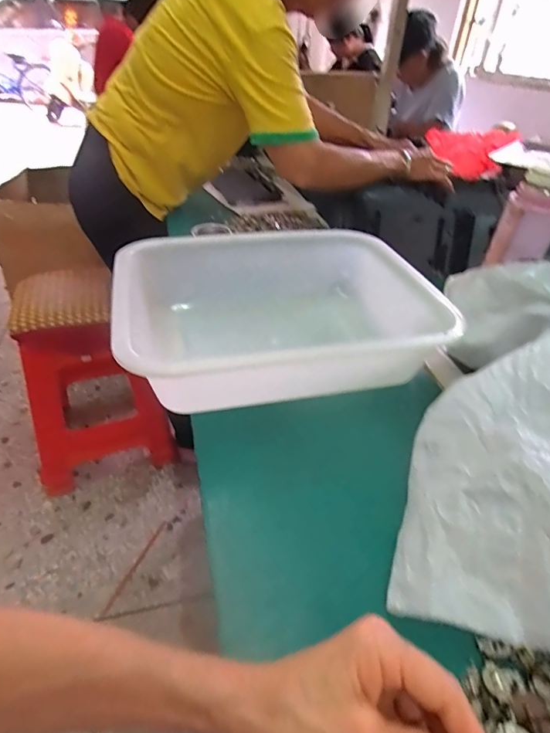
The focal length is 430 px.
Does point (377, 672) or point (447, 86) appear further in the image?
point (447, 86)

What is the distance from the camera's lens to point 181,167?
0.83 meters

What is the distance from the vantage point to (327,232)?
63.7 cm

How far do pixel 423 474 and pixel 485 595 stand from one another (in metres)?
0.10

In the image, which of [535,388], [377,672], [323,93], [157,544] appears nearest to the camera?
[377,672]

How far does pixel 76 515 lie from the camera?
122.5 cm

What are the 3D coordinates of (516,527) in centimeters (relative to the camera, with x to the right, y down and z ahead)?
(16.6, 11.0, 29.9)

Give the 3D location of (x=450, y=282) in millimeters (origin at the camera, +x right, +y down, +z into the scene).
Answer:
(234, -113, 567)

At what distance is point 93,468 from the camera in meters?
1.37

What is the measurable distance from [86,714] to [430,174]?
94.9cm

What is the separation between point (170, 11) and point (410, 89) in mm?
1699

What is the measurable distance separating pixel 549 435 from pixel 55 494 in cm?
131.7

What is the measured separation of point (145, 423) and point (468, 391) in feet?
3.55

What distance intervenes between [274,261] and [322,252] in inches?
2.93

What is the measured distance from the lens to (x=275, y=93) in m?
0.73

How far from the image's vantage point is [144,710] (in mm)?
253

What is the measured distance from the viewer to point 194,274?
596 millimetres

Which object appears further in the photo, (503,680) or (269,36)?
(269,36)

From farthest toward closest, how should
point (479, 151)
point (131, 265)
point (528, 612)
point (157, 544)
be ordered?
point (479, 151)
point (157, 544)
point (131, 265)
point (528, 612)

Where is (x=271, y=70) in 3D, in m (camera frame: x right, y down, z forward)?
(-0.006, -0.491, 0.691)

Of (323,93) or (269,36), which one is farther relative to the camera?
(323,93)

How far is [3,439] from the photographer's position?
1.42 m

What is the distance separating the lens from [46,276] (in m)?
1.20
